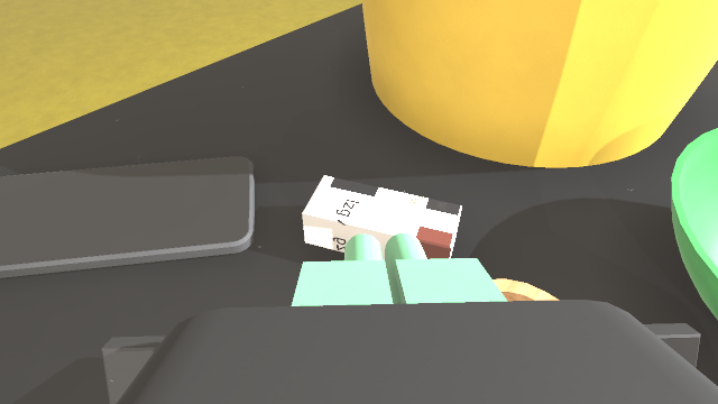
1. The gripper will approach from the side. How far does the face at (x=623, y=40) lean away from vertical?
6°.
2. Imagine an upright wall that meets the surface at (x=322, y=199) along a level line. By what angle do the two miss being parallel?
90°.
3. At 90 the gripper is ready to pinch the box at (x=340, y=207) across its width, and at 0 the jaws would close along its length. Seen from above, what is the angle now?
19°.
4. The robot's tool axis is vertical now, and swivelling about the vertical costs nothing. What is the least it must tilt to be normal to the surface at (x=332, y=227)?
90°.
